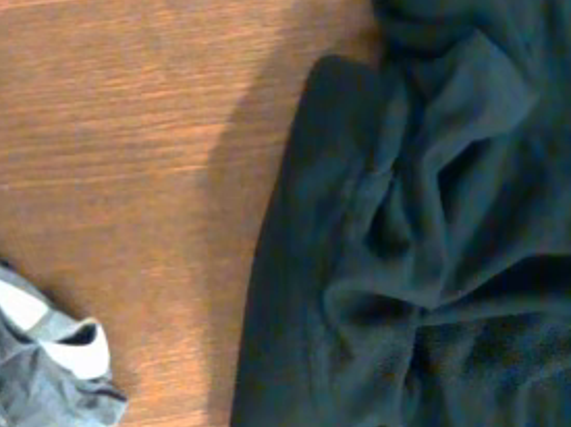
Q1. How far away does pixel (397,86) sit from the point where this was shot?
(A) 13.6 inches
(B) 7.8 inches
(C) 23.8 inches
(D) 41.6 inches
A1. (A) 13.6 inches

Q2. Not the pixel distance, the real one: how far is pixel (125,65) from pixel (540,57)?
(A) 16.5 inches
(B) 8.9 inches
(C) 30.6 inches
(D) 4.8 inches
A2. (B) 8.9 inches

Q3. What is the depth value of pixel (125,65)?
(A) 21.0 inches
(B) 14.6 inches
A3. (B) 14.6 inches

Q4. I'm wondering how far pixel (270,168) is from pixel (223,268).
(A) 1.4 inches
(B) 2.4 inches
A4. (B) 2.4 inches

Q5. Is the separation between pixel (270,168) and the camera under 40 inches?
(A) Yes
(B) No
A5. (A) Yes

Q6. Tell me the distance from the viewpoint to pixel (243,405).
(A) 13.9 inches
(B) 27.4 inches
A6. (A) 13.9 inches

